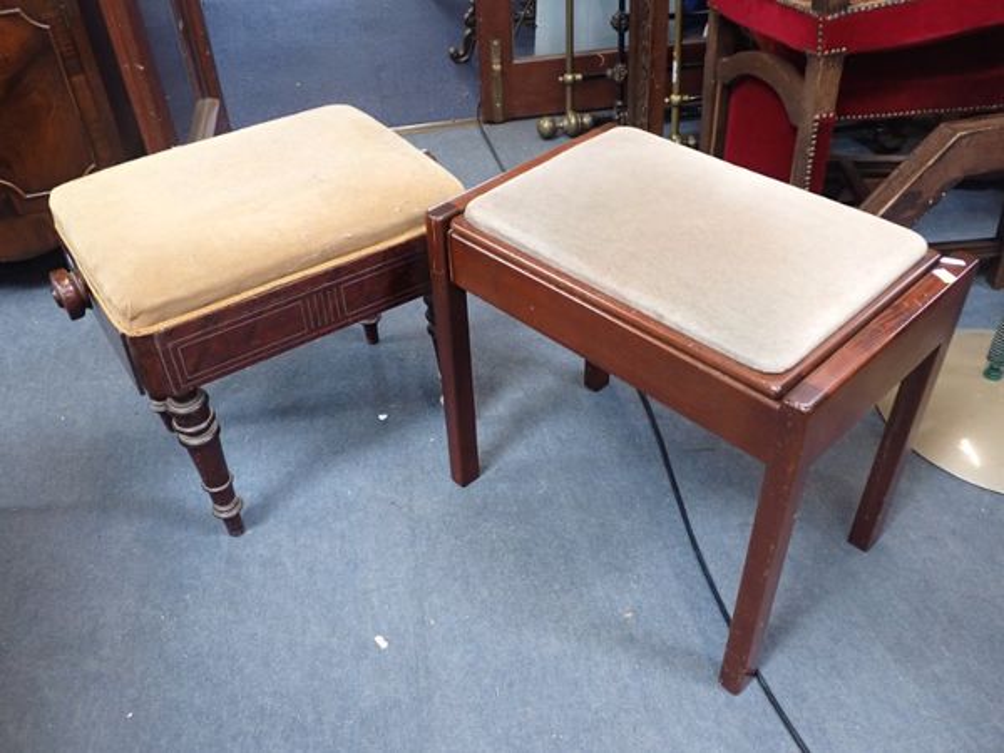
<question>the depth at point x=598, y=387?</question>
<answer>190.9 centimeters.</answer>
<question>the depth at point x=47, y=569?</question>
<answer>167.1 centimeters.</answer>
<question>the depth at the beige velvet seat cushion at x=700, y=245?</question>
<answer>135.8 centimeters.</answer>
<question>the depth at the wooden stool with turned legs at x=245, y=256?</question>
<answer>147.9 centimeters.</answer>
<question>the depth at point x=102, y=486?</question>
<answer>178.9 centimeters.</answer>
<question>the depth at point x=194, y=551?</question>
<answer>168.4 centimeters.</answer>
